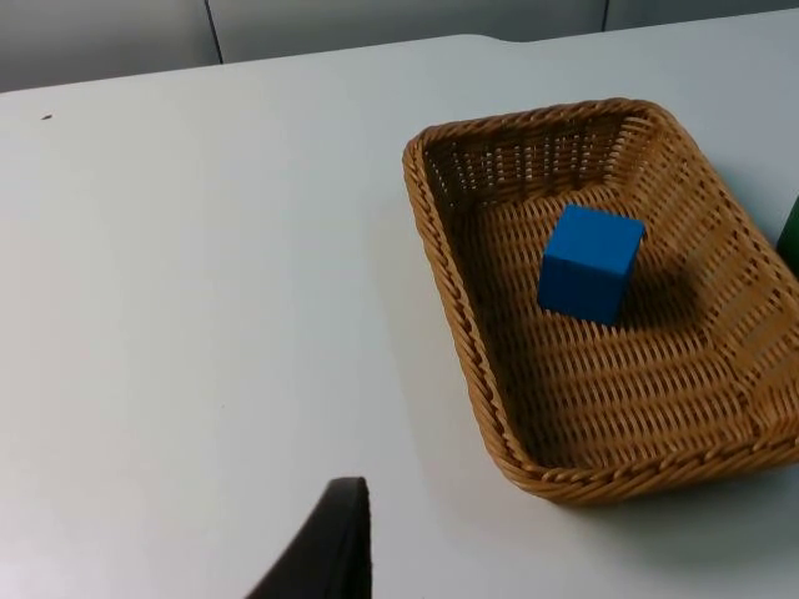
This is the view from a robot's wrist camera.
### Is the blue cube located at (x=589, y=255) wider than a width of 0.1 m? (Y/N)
N

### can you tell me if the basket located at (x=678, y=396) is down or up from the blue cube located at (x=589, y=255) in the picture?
down

